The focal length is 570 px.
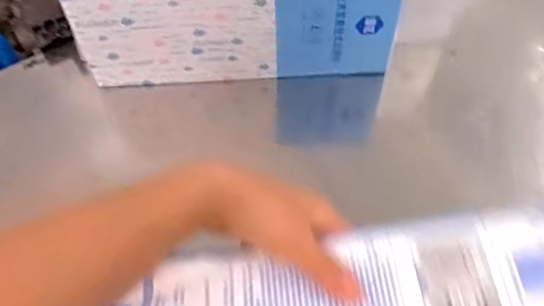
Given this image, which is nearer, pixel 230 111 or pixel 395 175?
pixel 230 111

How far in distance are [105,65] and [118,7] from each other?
8.8cm

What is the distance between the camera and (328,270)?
36.7cm

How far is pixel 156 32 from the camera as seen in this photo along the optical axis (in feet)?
1.91

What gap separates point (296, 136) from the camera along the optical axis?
743 mm

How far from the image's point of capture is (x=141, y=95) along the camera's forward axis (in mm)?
666

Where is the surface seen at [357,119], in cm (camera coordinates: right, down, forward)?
(10.9, -4.3, 72.3)

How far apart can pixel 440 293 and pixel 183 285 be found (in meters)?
0.16

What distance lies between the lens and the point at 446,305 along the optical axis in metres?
0.35

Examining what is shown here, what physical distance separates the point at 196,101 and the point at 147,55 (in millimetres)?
91

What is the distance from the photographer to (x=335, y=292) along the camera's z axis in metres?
0.36

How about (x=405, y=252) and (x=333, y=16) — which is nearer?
(x=405, y=252)

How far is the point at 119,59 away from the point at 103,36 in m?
0.04

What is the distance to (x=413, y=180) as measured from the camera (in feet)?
2.51

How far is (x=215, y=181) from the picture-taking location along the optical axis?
0.36 metres

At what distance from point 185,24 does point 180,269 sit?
0.915ft

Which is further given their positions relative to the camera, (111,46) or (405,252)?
(111,46)

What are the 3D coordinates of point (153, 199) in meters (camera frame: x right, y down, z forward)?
(-0.069, 0.027, 0.345)

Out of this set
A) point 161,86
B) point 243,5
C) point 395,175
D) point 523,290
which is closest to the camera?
point 523,290

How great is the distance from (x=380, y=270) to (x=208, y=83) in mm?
349

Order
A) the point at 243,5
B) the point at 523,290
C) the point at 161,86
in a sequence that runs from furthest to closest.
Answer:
the point at 161,86
the point at 243,5
the point at 523,290

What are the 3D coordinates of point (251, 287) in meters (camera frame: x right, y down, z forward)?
(-0.012, 0.083, 0.364)

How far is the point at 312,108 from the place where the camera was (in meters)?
0.70
